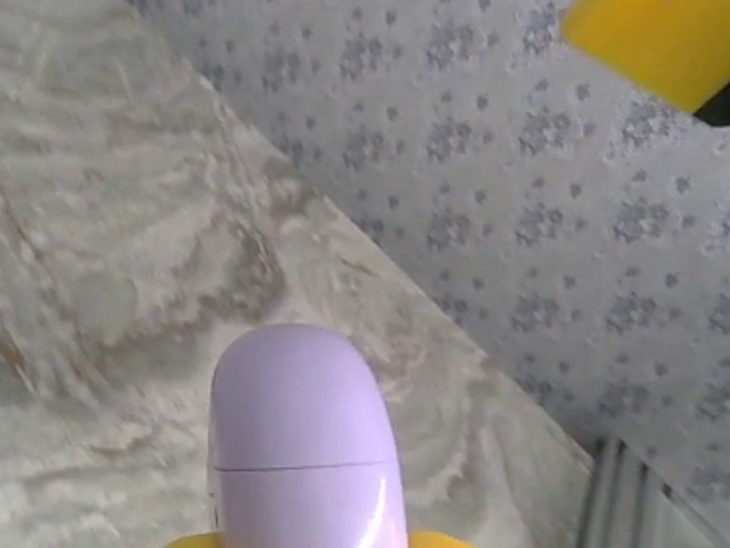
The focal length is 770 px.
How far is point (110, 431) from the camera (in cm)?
40.2
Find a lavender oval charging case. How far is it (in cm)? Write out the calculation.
Pixel: (303, 448)
Edges: (222, 540), (403, 515)
Span in pixels = sqrt((403 - 222)^2 + (540 - 515)^2) = 183 px
Physical span: about 1.9 cm
Distance from the camera = focal length * physical span / span in pixels = 770 * 1.9 / 183 = 8.0 cm
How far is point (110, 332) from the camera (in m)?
0.45
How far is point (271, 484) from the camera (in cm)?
7.8
